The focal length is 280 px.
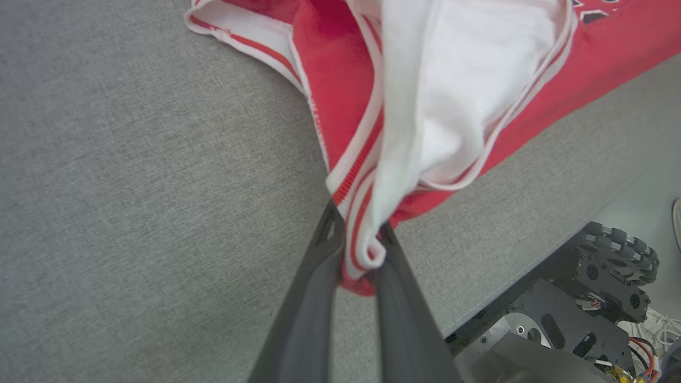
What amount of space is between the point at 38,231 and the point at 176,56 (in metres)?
0.11

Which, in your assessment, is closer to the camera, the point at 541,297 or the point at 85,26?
the point at 85,26

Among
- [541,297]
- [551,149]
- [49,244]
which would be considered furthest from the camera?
[541,297]

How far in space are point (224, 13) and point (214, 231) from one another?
0.389 feet

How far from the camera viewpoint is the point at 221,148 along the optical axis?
0.469 feet

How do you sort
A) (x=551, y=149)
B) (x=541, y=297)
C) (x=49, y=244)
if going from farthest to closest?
1. (x=541, y=297)
2. (x=551, y=149)
3. (x=49, y=244)

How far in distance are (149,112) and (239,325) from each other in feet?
0.39

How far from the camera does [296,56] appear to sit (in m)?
0.14

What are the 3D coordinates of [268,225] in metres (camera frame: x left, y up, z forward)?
(0.038, -0.018, 0.146)

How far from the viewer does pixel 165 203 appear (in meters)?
0.14

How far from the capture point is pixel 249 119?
0.483 feet

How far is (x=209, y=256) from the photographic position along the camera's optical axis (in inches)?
5.49

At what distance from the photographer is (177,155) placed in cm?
13.8

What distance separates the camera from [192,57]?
144 millimetres

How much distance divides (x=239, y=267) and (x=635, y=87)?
0.35 metres

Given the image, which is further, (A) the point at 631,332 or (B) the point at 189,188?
(A) the point at 631,332

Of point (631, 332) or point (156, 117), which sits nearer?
point (156, 117)

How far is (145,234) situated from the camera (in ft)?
0.44

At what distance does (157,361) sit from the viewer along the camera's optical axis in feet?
0.43

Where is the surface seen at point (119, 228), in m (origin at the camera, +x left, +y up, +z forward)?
(0.108, -0.018, 0.131)

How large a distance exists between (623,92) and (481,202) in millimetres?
182

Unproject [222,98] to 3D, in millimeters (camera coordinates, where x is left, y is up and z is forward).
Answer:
(63, 50, 145)

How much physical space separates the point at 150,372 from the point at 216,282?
0.174 feet
